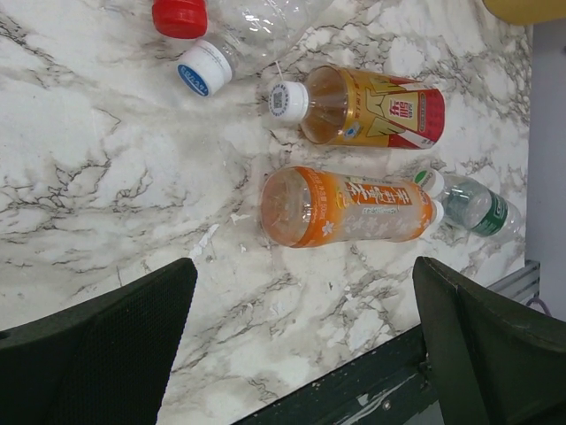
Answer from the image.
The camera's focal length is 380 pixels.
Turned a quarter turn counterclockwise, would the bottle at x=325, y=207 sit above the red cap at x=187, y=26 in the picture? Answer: yes
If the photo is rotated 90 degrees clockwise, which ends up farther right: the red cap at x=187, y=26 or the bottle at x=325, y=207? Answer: the red cap
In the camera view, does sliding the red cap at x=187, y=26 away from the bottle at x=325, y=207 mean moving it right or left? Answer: left
